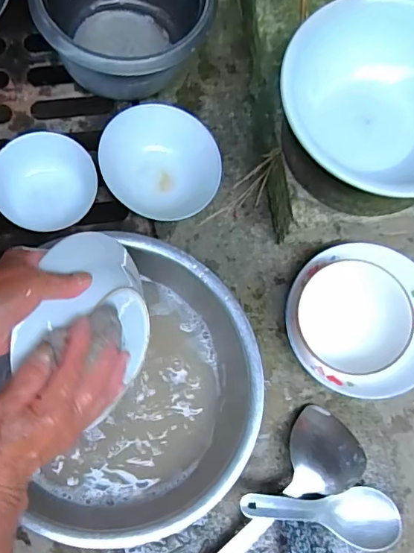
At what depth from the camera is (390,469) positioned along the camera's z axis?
0.572 m

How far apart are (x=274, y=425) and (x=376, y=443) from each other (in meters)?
0.124

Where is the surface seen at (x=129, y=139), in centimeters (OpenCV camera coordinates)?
(-10.4, -16.8, 60.8)

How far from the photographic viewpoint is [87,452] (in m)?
0.475

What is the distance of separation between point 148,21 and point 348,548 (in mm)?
739

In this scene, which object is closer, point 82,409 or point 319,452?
point 82,409

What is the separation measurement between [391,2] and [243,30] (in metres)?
0.240

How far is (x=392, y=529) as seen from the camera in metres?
0.531

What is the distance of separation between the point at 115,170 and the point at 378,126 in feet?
0.995

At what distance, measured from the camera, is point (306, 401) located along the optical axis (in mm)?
581

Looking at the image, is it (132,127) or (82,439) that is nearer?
(82,439)

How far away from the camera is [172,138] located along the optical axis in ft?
2.041

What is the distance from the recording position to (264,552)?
20.33 inches

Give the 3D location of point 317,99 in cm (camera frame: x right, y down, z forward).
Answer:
(11.8, -19.5, 58.6)

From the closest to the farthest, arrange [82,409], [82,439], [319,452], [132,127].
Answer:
[82,409] < [82,439] < [319,452] < [132,127]

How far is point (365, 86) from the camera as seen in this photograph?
570 mm

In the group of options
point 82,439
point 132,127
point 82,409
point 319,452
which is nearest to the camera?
point 82,409

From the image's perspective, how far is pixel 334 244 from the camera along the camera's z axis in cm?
62.1

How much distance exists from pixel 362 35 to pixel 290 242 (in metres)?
0.231

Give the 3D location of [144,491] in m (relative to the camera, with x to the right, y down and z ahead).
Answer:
(-0.069, 0.235, 0.477)

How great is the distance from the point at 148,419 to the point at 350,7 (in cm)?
48.3

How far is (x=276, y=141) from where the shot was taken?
24.77 inches
